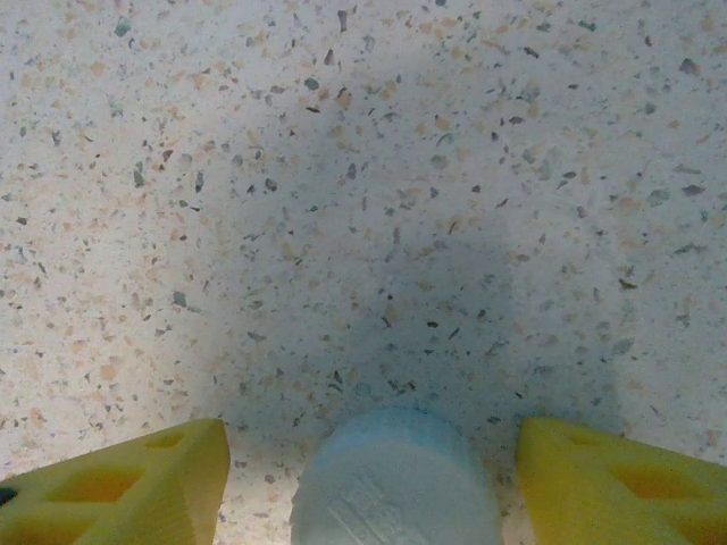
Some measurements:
Query: Please verify whether the lens is less than 20 centimetres from the cap at (392, 484). (Y/N)
Result: Y
Query: If I drew a straight line from the cap at (392, 484) to the point at (429, 91), how long would it be?
Result: About 8.5 centimetres
Query: If I'm looking through this camera, how far away is the point at (199, 528)?
Result: About 7.9 centimetres
